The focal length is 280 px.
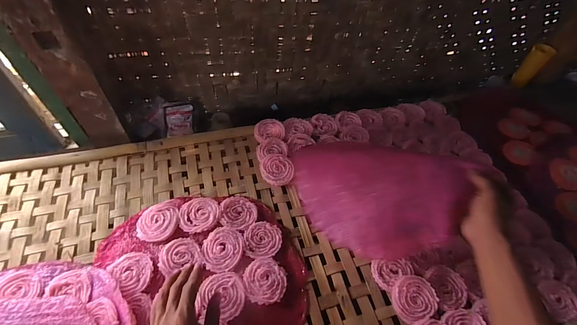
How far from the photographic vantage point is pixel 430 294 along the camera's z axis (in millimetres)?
486

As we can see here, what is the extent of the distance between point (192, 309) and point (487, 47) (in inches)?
43.30

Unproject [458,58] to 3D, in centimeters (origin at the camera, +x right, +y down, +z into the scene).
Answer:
(55.9, -34.1, 91.3)

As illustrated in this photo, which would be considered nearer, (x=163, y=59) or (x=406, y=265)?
(x=406, y=265)

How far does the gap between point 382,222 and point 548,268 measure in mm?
340

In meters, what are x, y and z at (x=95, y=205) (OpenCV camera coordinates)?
(-0.378, 0.084, 0.546)

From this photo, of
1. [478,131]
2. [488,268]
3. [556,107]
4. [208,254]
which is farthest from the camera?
[556,107]

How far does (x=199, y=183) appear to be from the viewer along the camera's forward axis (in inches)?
23.55

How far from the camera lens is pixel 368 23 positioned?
2.380 feet

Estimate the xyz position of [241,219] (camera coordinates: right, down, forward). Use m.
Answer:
(-0.093, 0.112, 0.547)

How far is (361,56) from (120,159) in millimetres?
690

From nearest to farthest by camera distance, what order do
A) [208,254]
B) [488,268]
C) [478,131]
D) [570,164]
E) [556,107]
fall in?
1. [488,268]
2. [208,254]
3. [570,164]
4. [478,131]
5. [556,107]

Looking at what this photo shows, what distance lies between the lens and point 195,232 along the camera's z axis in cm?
52.3

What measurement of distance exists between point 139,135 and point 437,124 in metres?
0.816

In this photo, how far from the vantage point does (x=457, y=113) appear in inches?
32.60

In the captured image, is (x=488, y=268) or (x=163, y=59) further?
(x=163, y=59)

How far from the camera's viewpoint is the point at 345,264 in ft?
1.715

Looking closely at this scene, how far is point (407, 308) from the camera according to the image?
0.476 meters

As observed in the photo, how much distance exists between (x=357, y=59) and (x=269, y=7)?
314mm

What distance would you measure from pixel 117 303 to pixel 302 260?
30.3 centimetres

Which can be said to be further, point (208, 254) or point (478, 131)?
point (478, 131)

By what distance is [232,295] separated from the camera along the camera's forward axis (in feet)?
1.526

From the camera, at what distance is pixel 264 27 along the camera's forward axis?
2.219 ft
